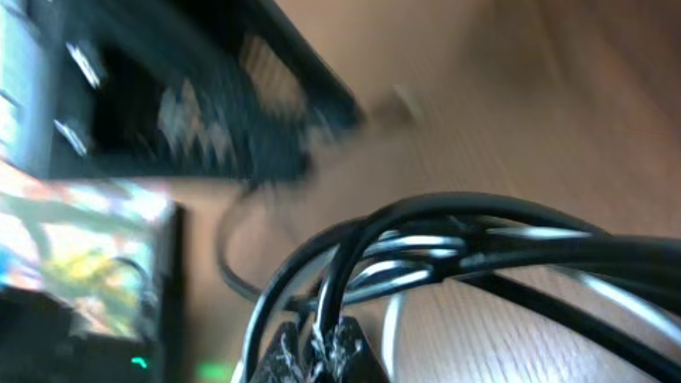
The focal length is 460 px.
distance camera point <313, 237> 31.0 centimeters
distance camera point <607, 82> 18.6 centimeters
distance camera point <59, 259> 113.0 centimeters
distance camera point <387, 9> 33.4 centimeters
distance camera point <608, 306> 16.1 centimeters
